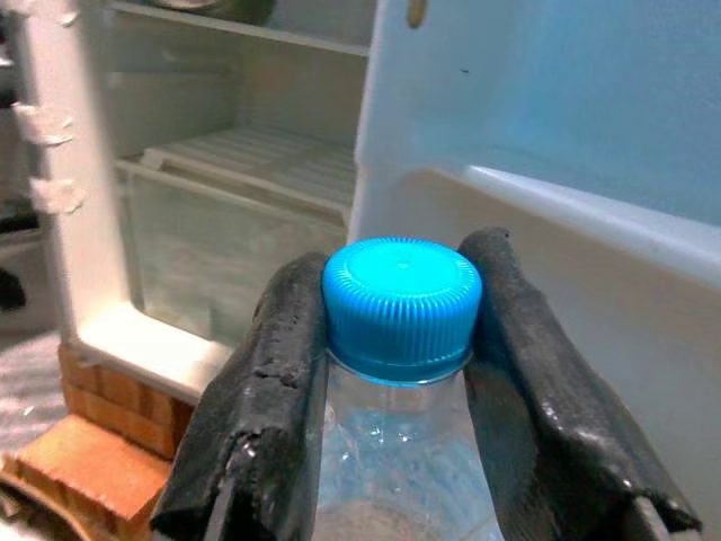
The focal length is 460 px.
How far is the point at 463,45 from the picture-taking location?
0.204 metres

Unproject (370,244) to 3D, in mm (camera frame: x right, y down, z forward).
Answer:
(2, -4, 93)

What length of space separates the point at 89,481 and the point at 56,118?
0.490 meters

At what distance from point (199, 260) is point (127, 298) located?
0.522 feet

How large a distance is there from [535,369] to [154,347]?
25.18 inches

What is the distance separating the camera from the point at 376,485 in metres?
0.109

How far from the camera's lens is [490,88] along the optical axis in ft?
0.723

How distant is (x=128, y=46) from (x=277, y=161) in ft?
0.719

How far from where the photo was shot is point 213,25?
1.524 feet

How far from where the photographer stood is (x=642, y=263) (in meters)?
0.146

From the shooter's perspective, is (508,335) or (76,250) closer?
(508,335)

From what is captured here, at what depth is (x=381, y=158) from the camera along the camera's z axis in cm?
21.5

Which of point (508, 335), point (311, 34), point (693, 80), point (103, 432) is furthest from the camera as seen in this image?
point (103, 432)

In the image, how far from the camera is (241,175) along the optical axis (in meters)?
0.528

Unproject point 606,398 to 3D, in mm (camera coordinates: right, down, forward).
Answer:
(33, 18, 60)

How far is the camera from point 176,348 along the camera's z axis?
2.032ft

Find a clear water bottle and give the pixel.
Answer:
[397, 450]

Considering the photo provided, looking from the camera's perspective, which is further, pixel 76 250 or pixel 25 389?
pixel 25 389
